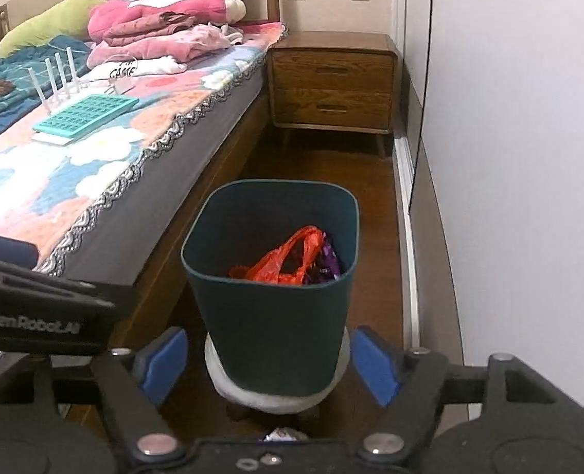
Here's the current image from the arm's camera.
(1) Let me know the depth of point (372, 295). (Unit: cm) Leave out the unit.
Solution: 98.3
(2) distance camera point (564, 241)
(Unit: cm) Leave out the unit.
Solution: 22.9
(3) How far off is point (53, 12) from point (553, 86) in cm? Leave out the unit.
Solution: 194.9
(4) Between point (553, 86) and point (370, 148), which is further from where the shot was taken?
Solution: point (370, 148)
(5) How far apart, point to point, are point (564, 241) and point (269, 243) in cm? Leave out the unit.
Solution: 47.9
